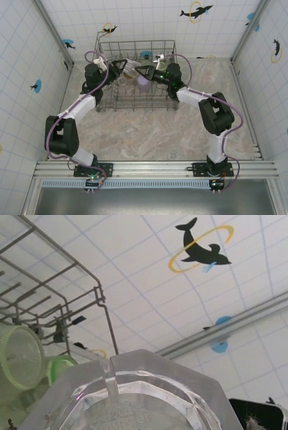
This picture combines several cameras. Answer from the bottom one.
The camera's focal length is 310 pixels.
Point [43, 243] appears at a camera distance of 17.6 inches.
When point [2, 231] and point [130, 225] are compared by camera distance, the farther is point [130, 225].
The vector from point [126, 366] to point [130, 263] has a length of 18.3 inches.
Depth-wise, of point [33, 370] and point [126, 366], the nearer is point [126, 366].
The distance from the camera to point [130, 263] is 21.4 inches.
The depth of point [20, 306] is 20.9 inches.
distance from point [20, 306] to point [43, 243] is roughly 5.5 inches
